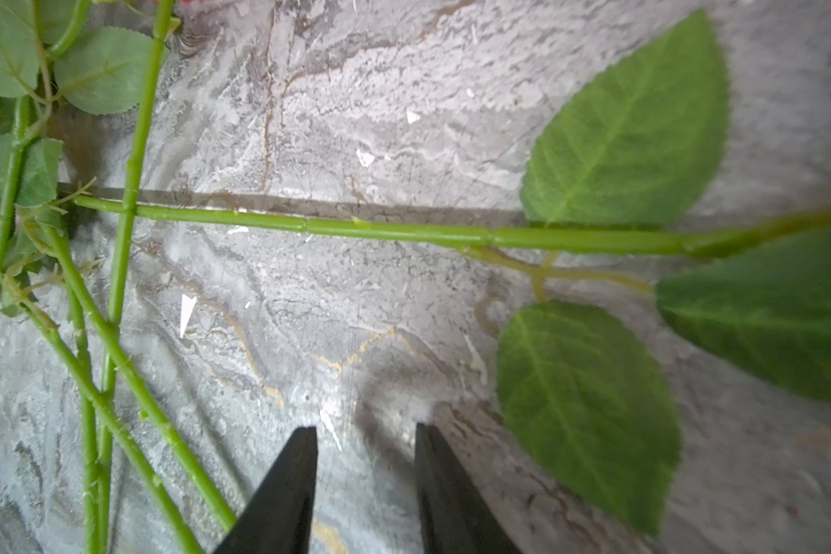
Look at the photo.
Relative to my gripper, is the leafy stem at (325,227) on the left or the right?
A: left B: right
A
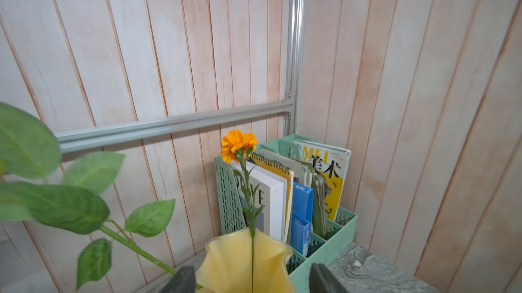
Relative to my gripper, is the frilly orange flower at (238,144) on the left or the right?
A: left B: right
A
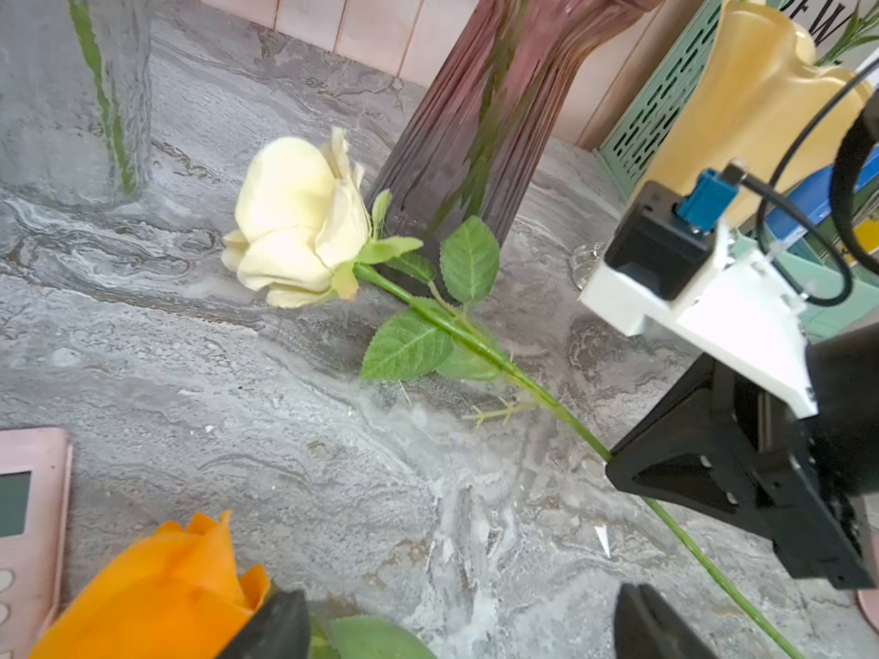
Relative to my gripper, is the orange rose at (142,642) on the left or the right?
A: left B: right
A
